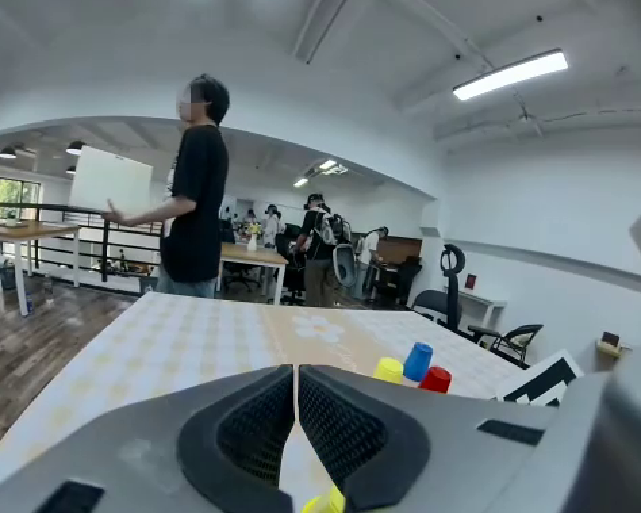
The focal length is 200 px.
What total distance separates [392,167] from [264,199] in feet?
9.774

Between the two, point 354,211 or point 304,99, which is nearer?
point 304,99

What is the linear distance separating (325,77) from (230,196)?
3154 mm

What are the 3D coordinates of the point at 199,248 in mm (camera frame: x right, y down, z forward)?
(-504, -39, 762)

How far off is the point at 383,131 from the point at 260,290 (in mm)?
2963

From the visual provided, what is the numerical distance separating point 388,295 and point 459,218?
1.714 m

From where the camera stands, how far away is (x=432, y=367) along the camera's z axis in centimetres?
34.9

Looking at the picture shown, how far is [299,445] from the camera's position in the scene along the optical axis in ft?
0.693

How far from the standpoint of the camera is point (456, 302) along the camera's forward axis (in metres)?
1.002

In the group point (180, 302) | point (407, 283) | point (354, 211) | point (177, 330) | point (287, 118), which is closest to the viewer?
point (177, 330)

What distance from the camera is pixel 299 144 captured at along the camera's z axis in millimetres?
2256

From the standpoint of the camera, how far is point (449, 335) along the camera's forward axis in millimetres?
761

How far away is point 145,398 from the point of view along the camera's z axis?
0.194m

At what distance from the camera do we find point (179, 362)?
0.299 meters

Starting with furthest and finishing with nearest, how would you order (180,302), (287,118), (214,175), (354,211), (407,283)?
(354,211) → (407,283) → (287,118) → (214,175) → (180,302)

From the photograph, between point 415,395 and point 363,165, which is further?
point 363,165

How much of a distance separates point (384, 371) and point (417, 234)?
361.5 cm

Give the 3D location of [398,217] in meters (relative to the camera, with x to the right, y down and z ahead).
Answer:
(1.549, -0.780, 3.989)

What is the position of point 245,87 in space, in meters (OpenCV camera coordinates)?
(-0.800, -1.987, 1.894)

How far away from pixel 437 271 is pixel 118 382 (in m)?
3.655

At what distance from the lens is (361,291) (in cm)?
361.8

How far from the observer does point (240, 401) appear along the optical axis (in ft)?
0.203

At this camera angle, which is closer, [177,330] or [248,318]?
[177,330]
